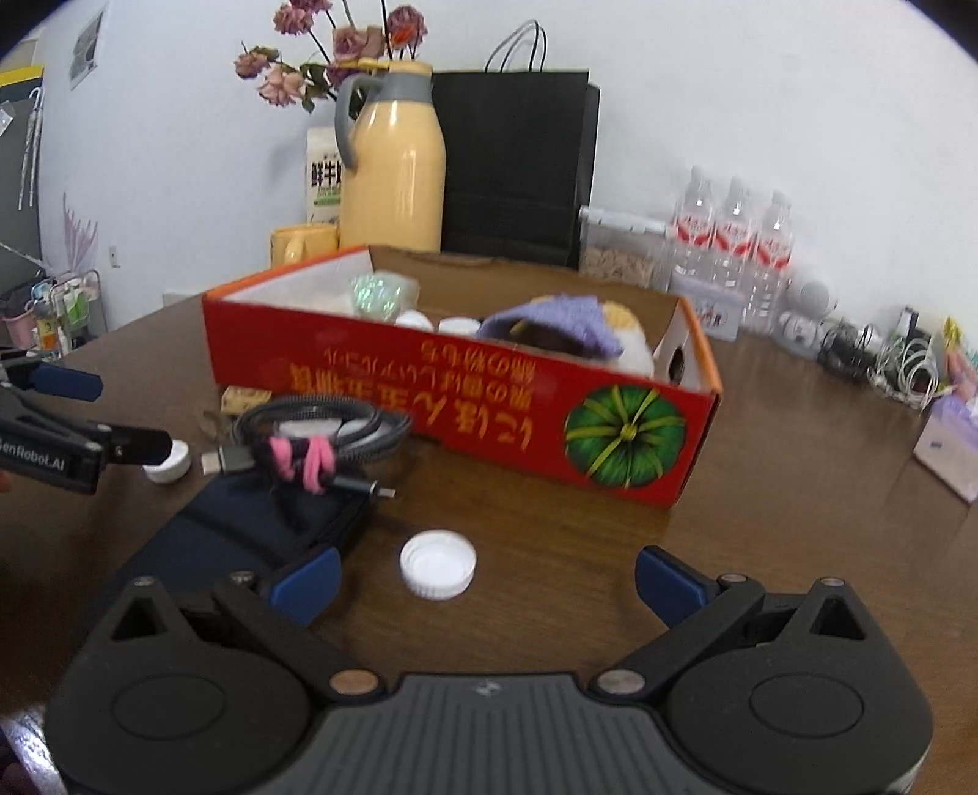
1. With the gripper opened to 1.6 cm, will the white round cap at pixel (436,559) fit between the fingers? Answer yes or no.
no
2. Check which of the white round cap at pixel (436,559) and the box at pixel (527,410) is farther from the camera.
The box is further.
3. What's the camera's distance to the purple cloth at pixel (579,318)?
About 27.3 cm from the camera.
